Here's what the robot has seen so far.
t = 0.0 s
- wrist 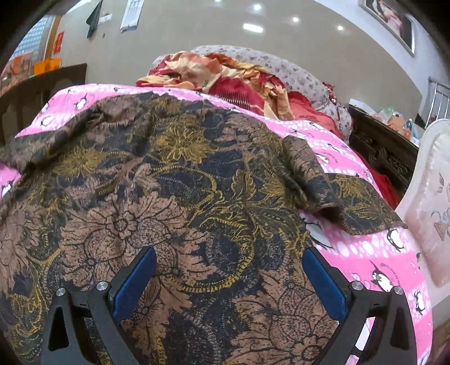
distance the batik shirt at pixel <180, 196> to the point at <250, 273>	9.9 cm.
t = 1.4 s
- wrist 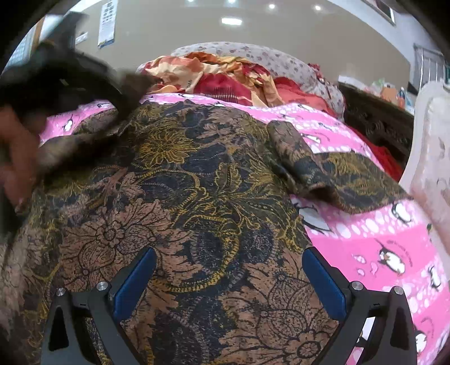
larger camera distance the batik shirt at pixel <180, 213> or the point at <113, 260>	The batik shirt at pixel <180, 213>.
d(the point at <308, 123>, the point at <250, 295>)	40.4 cm.
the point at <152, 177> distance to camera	18.9 cm.
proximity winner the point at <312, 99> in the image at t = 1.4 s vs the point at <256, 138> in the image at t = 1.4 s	The point at <256, 138> in the image at t = 1.4 s.
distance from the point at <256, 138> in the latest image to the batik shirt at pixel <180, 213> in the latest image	18.2 cm.
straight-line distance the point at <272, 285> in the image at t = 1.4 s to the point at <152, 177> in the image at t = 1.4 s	16.6 cm.
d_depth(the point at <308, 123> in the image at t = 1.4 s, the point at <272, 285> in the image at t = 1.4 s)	25.1 cm.
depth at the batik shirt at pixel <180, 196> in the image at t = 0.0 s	17.1 cm.
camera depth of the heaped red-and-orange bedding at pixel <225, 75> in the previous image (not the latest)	66.2 cm.
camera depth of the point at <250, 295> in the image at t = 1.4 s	11.0 cm.
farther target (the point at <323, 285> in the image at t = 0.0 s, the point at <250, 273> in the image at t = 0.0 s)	The point at <250, 273> in the image at t = 0.0 s.
